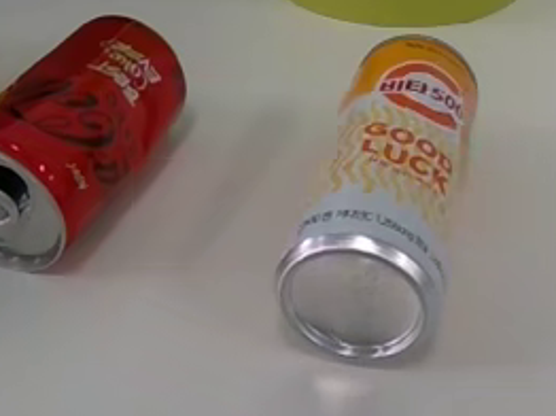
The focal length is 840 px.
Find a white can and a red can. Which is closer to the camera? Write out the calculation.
White can: pixel (378, 221), depth ≈ 24.4 cm
Red can: pixel (56, 145), depth ≈ 27.8 cm
Compare the depths: 24.4 < 27.8
Answer: white can
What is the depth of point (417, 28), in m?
0.453
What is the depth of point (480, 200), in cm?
34.2
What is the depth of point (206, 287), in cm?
29.7
